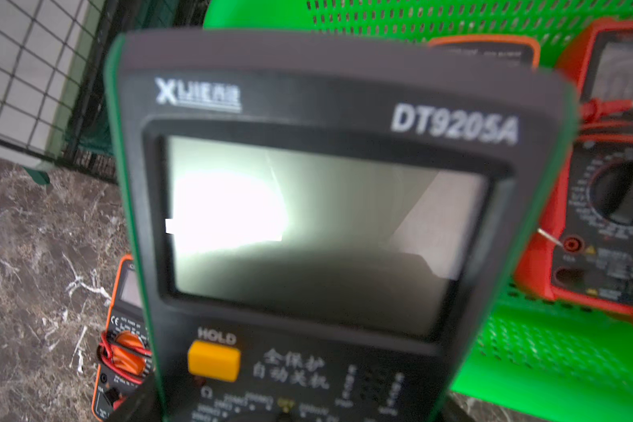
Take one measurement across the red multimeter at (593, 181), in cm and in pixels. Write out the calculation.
True size ~ 16.8 cm
Edge pixels: (593, 22), (593, 307)
Size in pixels = 307 - 22 = 285 px
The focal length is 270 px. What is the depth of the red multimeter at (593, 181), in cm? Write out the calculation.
Distance from the camera = focal length * true size / size in pixels = 270 * 16.8 / 285 = 15.9 cm
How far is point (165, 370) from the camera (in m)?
0.07
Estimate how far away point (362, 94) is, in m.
0.04
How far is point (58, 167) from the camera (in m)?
0.17
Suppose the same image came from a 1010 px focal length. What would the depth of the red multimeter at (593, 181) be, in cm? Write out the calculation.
Distance from the camera = focal length * true size / size in pixels = 1010 * 16.8 / 285 = 59.5 cm
